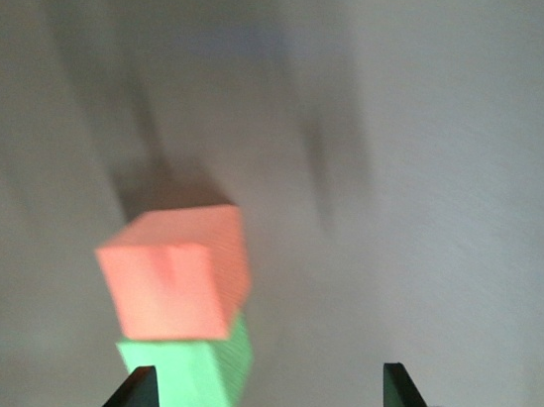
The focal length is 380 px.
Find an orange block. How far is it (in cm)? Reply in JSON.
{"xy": [173, 267], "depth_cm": 20.1}
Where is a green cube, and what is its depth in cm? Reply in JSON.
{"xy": [202, 372], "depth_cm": 23.1}
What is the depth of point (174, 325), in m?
0.217
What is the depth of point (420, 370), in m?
0.274
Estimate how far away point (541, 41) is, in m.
0.188
